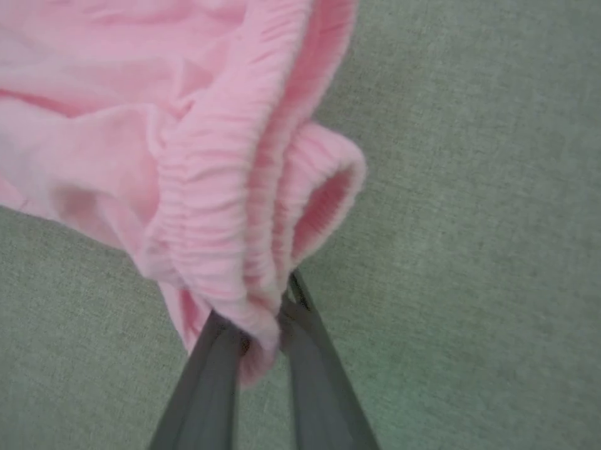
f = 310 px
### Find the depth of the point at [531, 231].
0.128m

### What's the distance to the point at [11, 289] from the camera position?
0.132m

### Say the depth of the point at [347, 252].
0.128m

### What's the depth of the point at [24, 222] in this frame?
0.133m

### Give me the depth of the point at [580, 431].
0.118m

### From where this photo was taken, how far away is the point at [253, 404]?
0.122m

